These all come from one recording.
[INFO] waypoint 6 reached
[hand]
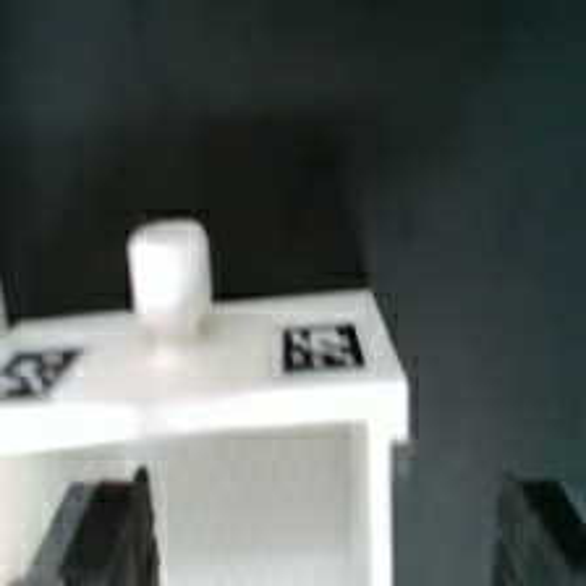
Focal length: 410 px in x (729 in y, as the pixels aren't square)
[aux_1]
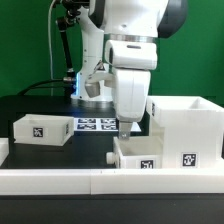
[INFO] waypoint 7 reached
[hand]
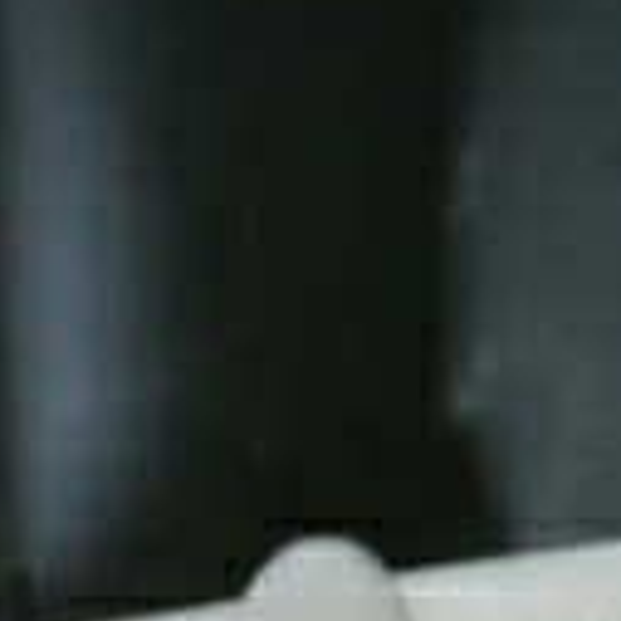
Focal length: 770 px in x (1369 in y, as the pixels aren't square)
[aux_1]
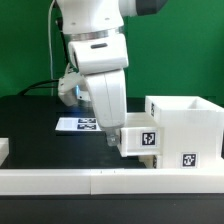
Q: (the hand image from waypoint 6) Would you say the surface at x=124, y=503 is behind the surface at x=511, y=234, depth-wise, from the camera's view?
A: No.
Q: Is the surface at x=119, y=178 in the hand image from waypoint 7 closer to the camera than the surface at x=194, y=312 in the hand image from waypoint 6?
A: No.
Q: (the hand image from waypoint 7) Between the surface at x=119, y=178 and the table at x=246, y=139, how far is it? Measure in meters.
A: 0.023 metres.
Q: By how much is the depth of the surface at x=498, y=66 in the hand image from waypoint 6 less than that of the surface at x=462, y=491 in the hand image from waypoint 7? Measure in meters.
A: 0.042 metres.
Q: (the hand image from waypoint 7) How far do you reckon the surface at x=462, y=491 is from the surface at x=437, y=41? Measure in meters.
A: 0.058 metres.
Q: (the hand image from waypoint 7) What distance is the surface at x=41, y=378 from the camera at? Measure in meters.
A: 0.145 metres.
